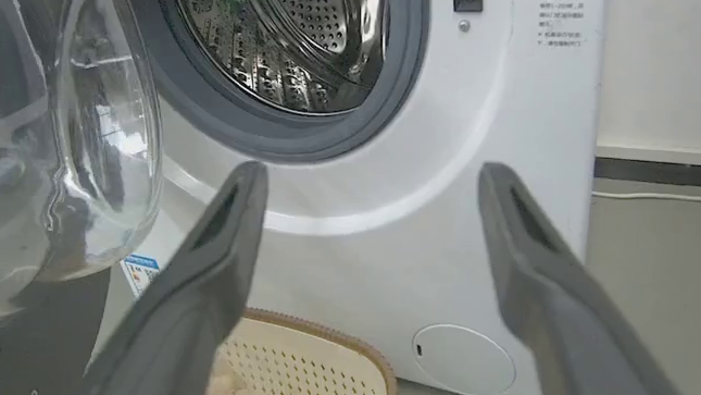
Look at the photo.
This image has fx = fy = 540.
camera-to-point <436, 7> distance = 407 millimeters
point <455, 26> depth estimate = 409 millimeters
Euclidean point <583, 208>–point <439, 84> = 154 millimeters
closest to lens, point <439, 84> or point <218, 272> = Point <218, 272>
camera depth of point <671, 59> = 825 millimeters
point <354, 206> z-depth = 553 millimeters
